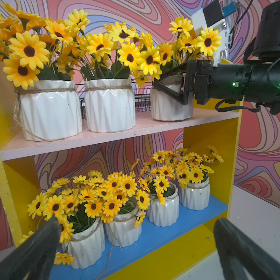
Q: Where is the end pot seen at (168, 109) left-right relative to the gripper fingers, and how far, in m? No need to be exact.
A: right 0.06 meters
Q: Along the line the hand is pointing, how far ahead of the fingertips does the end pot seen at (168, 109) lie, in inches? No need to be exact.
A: about 9 inches
